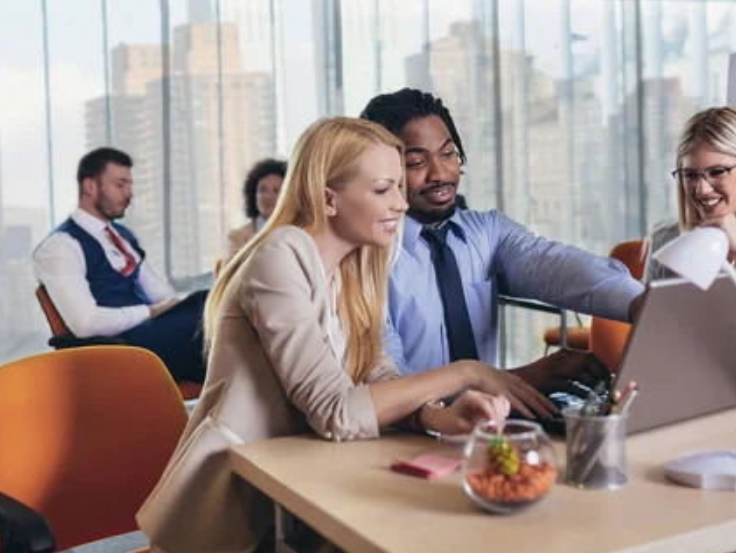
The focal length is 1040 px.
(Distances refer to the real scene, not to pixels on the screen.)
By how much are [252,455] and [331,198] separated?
0.52m

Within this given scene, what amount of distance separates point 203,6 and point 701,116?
3.85m

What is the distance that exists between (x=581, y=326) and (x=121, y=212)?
223cm

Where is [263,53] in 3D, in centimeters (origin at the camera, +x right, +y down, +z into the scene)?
(-59, -125, 584)

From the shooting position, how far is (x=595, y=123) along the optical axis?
21.7 ft

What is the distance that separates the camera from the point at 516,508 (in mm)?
1336

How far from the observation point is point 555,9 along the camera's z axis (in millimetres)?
6483

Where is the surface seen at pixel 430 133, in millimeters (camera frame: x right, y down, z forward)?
(145, -328, 2402)

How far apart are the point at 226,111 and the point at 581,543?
4.83 metres

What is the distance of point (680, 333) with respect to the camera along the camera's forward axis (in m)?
1.49

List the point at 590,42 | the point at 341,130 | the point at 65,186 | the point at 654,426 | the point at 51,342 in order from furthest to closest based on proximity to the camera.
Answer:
the point at 590,42
the point at 65,186
the point at 51,342
the point at 341,130
the point at 654,426

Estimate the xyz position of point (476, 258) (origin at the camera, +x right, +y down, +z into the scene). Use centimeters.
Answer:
(26, -4, 247)

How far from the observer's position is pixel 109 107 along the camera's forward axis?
558 cm

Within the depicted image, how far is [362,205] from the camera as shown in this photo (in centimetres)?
191

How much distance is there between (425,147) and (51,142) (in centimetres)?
364

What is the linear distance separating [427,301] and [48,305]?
2.22 metres

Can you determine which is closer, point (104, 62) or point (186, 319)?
point (186, 319)

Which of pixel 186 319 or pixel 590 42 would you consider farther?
pixel 590 42

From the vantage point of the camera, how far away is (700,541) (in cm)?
127

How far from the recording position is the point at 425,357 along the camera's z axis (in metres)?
2.37

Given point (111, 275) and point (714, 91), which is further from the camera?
point (714, 91)

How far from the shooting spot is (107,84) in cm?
558

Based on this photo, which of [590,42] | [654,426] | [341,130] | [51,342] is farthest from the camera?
[590,42]
